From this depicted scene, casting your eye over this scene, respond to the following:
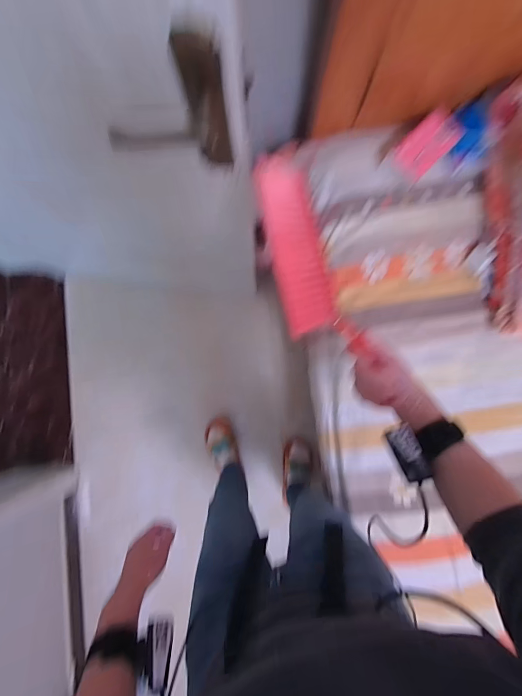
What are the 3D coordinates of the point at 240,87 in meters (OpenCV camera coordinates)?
(-0.024, -0.311, 0.404)

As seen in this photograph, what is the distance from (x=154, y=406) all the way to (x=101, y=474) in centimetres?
35.5

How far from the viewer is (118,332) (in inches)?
57.14

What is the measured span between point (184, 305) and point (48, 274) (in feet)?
1.947

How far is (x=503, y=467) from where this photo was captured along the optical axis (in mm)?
920

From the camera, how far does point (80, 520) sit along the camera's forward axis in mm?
1379

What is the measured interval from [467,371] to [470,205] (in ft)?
1.340

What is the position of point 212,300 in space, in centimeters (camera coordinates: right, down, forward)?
(-19.8, -19.2, 137.9)

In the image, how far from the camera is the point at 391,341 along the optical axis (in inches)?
33.85

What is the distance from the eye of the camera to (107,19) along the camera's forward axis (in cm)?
32.9

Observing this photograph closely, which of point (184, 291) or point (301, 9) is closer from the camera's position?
point (301, 9)

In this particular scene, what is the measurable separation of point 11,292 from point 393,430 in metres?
1.639

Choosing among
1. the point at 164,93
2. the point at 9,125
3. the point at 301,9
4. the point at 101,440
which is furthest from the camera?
the point at 101,440

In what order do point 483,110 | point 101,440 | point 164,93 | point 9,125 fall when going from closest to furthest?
point 164,93 → point 483,110 → point 9,125 → point 101,440

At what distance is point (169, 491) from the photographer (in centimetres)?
140.5

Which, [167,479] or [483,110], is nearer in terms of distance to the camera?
[483,110]

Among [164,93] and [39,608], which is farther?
[39,608]

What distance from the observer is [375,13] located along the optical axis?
1.903 ft

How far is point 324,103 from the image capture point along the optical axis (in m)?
0.751

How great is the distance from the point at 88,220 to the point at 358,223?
1052 millimetres

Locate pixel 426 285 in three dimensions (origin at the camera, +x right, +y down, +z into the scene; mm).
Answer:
(410, -155, 839)

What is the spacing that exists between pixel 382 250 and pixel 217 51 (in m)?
0.634

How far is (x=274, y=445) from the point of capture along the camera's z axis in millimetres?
1344
